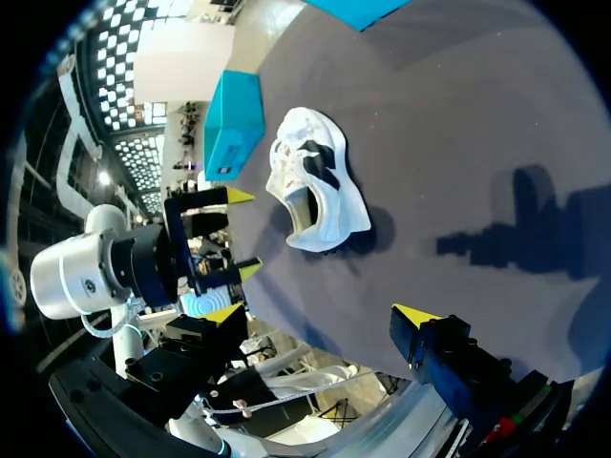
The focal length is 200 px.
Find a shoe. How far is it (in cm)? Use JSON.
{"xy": [315, 186], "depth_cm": 27.1}
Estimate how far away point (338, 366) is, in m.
1.588
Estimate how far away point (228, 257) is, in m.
3.765
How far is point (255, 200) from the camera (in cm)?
65.3
